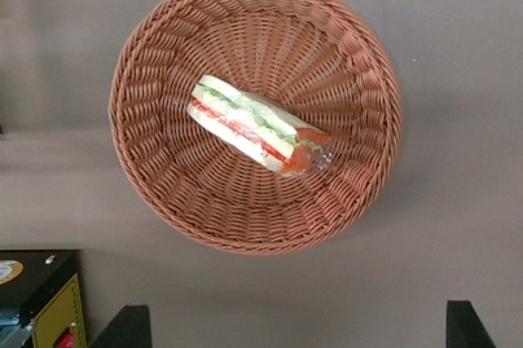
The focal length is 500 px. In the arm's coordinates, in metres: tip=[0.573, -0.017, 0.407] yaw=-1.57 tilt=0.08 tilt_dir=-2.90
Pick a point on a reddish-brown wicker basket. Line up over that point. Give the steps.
Reddish-brown wicker basket: at (269, 34)
Where the gripper would land: (312, 87)
Error right in the picture ≈ -0.043 m
Error up in the picture ≈ 0.057 m
Picture right, in the arm's axes = (cos(yaw), sin(yaw)) = (cos(-1.57), sin(-1.57)) = (0.001, -1.000)
Picture up, in the arm's axes = (-sin(yaw), cos(yaw)) = (1.000, 0.001)
Move = error right · picture right + error up · picture up = -0.043 · (0.001, -1.000) + 0.057 · (1.000, 0.001) = (0.057, 0.043) m
Goal = tip + move = (0.573, -0.017) + (0.057, 0.043) = (0.630, 0.026) m
Distance to move = √(0.057² + 0.043²) = 0.071 m
Lined up to begin with (within 0.02 m)? 0.071 ≥ 0.02, so no
